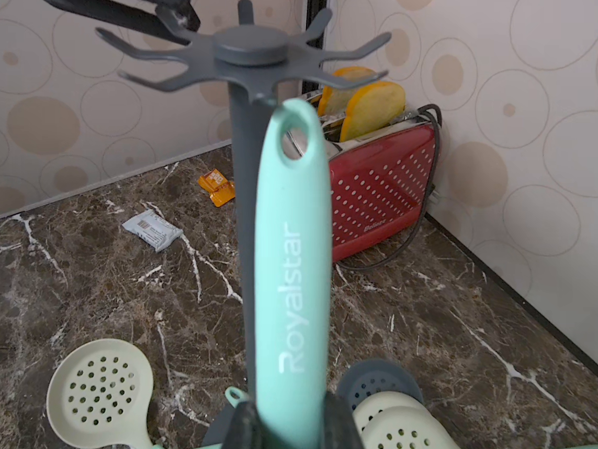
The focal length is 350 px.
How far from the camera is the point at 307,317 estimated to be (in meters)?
0.09

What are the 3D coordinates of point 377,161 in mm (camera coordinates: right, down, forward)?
(102, -77, 460)

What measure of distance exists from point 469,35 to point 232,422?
1.918 ft

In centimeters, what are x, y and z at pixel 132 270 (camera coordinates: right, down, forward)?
(-25.5, 6.5, 53.2)

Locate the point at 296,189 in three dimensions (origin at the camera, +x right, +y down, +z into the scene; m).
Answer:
(-0.001, -0.008, 0.091)

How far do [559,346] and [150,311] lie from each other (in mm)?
576

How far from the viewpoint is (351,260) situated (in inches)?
22.58

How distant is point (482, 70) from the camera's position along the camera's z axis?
514mm

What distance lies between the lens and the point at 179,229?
583 mm

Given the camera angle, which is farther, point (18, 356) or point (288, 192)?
point (18, 356)

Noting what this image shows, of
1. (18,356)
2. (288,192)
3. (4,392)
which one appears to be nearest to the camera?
(288,192)

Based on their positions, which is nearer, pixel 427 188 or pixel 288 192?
pixel 288 192

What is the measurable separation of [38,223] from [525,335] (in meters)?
0.78

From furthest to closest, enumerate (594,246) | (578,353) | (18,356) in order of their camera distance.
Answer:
(578,353) > (594,246) > (18,356)

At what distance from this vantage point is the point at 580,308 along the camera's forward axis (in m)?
0.52

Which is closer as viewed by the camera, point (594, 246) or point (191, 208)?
point (594, 246)

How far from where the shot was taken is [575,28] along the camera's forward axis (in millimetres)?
408

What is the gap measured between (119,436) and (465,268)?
530mm

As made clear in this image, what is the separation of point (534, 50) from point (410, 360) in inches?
15.98

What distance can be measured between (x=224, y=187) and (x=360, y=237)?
26.7cm

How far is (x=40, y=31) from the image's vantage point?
1.685 feet

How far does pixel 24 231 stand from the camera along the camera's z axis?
567 millimetres

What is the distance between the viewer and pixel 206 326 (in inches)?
19.00
